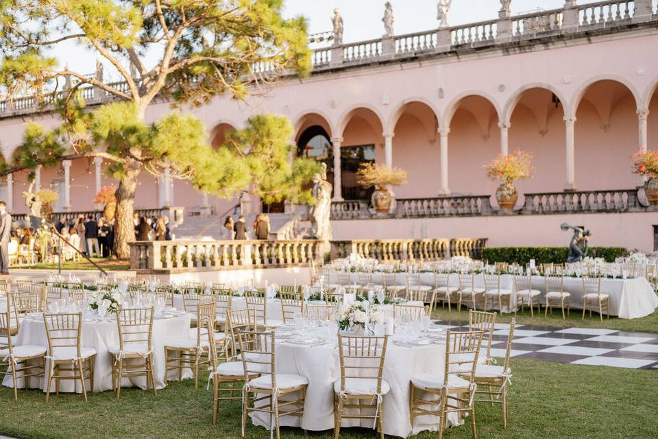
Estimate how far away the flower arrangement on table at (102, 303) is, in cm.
787.5
